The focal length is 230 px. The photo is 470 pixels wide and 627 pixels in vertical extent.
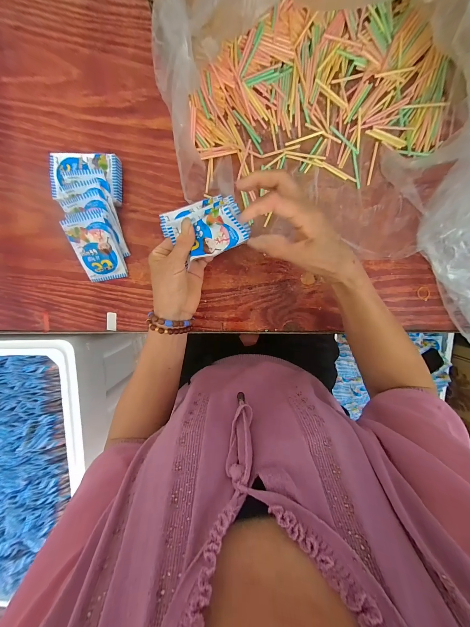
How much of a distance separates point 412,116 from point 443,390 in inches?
33.35

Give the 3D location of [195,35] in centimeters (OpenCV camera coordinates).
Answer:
(-4.4, -30.8, 26.0)

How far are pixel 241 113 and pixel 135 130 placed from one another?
175mm

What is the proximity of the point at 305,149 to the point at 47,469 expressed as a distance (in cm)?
77.2

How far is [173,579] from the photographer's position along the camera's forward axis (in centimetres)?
14.8

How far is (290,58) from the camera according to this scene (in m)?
0.352

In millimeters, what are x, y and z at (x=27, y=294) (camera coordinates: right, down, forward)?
(-371, -34, 420)

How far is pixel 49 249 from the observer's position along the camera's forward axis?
16.11 inches

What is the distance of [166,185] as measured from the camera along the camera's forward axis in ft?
1.281

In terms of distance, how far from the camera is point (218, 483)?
7.57 inches

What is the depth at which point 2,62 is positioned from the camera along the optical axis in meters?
0.375

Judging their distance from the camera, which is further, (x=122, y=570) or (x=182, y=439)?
(x=182, y=439)

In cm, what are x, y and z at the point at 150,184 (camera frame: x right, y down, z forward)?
(-14.0, -21.4, 39.0)

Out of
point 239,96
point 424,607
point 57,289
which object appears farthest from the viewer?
point 57,289

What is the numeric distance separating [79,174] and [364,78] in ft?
1.506

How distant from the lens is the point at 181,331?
0.315 m

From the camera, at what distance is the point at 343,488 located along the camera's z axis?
181 millimetres

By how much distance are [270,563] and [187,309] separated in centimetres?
24.9

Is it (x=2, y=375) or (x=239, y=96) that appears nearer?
(x=239, y=96)

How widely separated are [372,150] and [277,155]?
15.1 cm

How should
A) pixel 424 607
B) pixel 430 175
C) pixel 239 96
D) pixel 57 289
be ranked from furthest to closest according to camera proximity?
pixel 57 289 > pixel 239 96 > pixel 430 175 > pixel 424 607

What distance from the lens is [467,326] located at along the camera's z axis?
39.1 cm

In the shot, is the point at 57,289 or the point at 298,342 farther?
the point at 298,342
